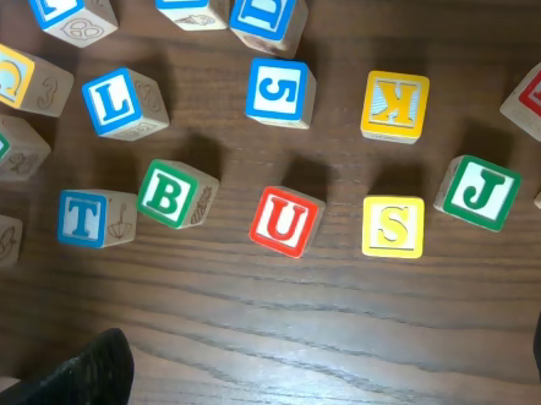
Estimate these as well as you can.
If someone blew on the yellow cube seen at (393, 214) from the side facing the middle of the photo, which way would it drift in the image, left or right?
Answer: Right.
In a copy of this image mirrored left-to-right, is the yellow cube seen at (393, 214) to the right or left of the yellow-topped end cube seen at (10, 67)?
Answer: Left.
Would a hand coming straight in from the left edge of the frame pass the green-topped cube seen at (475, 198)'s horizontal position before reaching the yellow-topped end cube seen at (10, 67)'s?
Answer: No.
